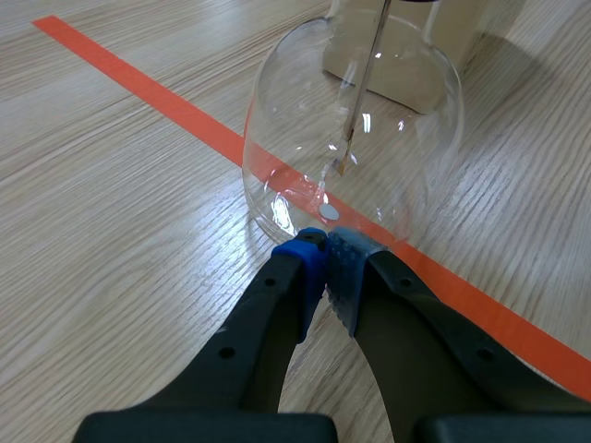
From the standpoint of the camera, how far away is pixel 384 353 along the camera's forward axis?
0.09 meters

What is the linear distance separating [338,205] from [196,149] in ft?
0.31

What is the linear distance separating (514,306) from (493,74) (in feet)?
0.72

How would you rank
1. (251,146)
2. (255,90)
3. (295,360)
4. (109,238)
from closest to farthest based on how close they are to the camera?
(295,360) → (109,238) → (251,146) → (255,90)

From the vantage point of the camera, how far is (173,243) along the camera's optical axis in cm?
18.1

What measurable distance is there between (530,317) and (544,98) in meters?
0.21

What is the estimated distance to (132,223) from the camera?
185 millimetres

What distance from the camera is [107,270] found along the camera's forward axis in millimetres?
169

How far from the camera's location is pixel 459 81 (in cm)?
27.6

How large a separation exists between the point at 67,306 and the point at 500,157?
0.866 ft

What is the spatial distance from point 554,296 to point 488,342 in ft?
0.48

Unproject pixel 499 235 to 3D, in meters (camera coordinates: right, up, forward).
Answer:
(0.112, -0.004, 0.202)

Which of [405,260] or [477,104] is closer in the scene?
[405,260]

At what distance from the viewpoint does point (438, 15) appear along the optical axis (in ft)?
0.71

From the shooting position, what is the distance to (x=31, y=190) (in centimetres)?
19.2

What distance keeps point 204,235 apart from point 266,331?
4.76 inches

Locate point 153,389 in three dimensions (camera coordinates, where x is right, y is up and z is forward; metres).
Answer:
(-0.057, -0.063, 0.141)

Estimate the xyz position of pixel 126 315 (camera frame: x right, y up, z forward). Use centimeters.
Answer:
(-7.5, -3.7, 15.7)

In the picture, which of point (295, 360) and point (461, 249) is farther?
point (461, 249)

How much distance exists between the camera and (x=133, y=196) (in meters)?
0.20

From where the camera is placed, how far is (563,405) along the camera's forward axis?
5.5 centimetres

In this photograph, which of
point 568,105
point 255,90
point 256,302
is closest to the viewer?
point 256,302

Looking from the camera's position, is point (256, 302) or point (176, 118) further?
point (176, 118)
